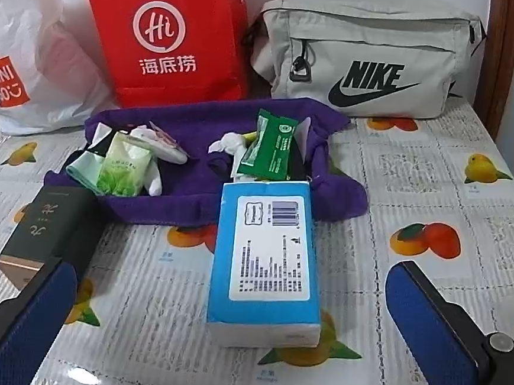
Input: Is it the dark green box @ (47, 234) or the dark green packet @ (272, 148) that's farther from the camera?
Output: That would be the dark green packet.
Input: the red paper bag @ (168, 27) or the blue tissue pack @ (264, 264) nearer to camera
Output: The blue tissue pack is closest.
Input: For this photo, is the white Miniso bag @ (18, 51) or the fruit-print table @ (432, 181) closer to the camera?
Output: The fruit-print table is closest.
